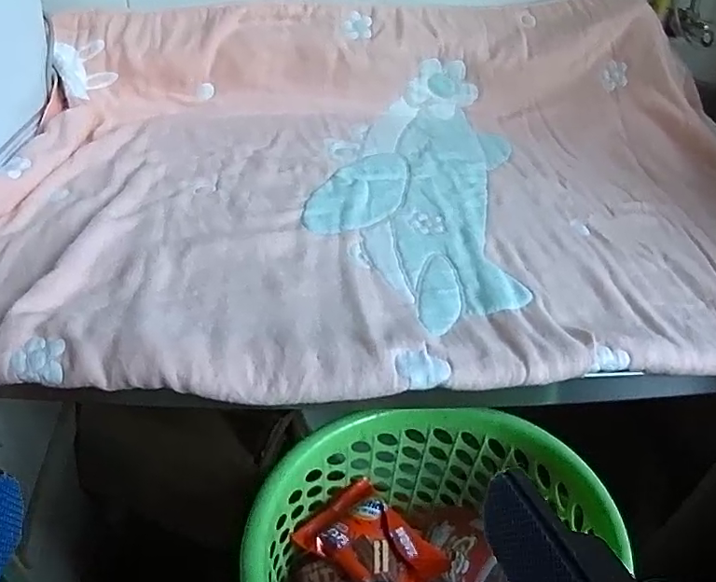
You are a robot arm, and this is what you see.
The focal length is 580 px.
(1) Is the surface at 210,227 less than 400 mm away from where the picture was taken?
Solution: no
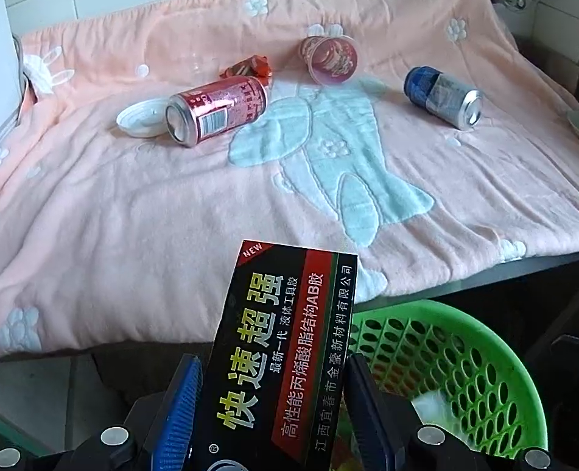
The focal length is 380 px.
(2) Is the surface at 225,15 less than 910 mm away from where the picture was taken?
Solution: yes
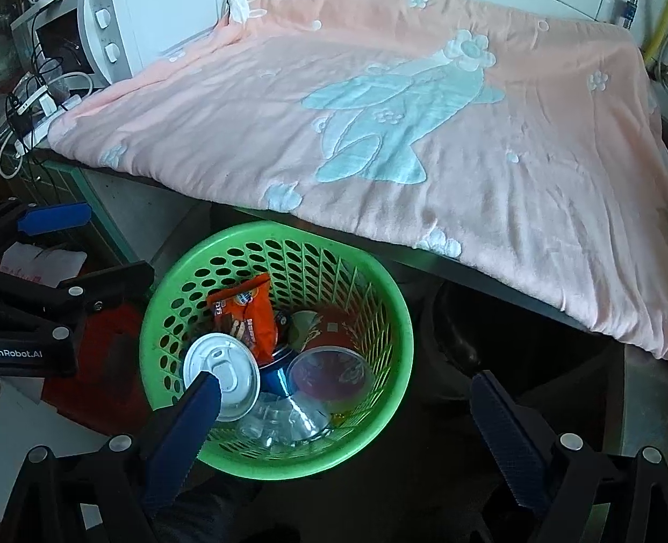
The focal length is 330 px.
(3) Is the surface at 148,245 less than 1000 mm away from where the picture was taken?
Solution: yes
